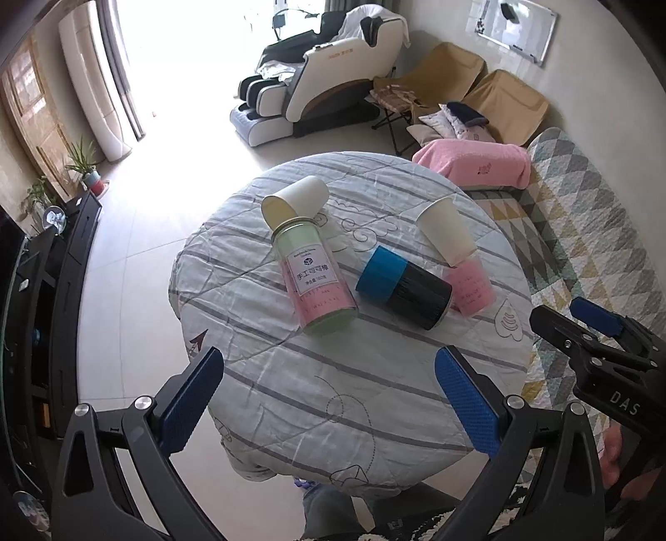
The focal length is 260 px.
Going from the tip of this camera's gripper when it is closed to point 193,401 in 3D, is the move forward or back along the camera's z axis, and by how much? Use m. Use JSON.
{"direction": "back", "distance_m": 0.051}

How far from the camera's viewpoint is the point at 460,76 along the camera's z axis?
3.931 feet

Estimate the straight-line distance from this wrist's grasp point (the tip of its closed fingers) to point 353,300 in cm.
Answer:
15.1

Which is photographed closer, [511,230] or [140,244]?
[511,230]

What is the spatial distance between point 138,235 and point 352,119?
176.6 centimetres

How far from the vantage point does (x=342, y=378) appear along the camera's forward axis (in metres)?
0.281

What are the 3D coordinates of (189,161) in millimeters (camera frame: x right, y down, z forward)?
(-1017, -826, 1559)

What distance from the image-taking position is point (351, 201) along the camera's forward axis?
41.6 cm

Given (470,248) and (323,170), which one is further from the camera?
(323,170)

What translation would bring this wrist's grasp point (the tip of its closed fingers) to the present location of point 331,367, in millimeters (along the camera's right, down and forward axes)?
(5, 75, 156)

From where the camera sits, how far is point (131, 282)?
107.8 centimetres

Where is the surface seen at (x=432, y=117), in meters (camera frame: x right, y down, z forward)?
(0.600, -0.900, 1.183)

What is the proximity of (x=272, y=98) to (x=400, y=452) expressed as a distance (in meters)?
1.790

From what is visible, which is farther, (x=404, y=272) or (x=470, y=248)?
(x=470, y=248)

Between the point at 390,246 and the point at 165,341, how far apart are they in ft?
3.496

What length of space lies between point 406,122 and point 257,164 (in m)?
1.255

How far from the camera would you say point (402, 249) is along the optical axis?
375mm

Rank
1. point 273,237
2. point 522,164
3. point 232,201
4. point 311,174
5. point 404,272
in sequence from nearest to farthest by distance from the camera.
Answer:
point 404,272 → point 273,237 → point 232,201 → point 311,174 → point 522,164

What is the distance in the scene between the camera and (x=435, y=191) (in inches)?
17.45

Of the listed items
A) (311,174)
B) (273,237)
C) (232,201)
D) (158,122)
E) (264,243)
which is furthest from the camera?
(158,122)

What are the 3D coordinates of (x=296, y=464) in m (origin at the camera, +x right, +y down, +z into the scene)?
(-0.035, 0.214, 0.229)

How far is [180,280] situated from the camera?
0.340 m

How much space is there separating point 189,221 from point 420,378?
1.416 metres

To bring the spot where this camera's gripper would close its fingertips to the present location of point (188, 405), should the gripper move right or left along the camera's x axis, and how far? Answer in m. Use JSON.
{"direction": "left", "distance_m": 0.051}

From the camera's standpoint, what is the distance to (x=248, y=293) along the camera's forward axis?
32.5cm

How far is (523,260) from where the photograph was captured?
819 mm

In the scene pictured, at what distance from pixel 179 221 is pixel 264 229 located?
3.957 ft
